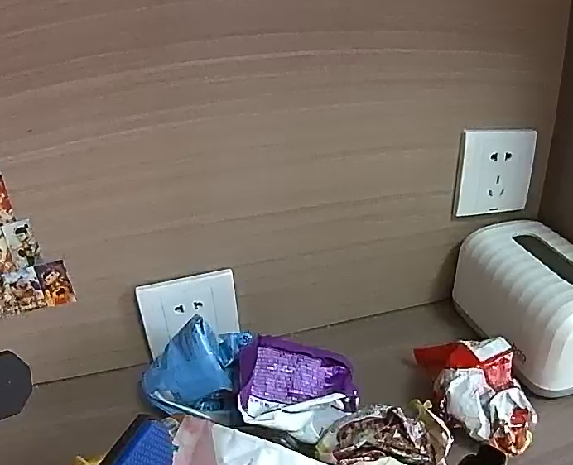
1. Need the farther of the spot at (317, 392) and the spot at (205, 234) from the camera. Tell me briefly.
The more distant is the spot at (205, 234).
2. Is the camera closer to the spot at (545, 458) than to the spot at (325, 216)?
Yes.
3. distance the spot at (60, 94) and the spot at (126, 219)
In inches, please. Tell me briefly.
Close to 4.4 inches.
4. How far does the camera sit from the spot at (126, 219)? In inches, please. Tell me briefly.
Its depth is about 15.3 inches.
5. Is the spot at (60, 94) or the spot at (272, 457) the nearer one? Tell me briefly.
The spot at (272, 457) is closer to the camera.
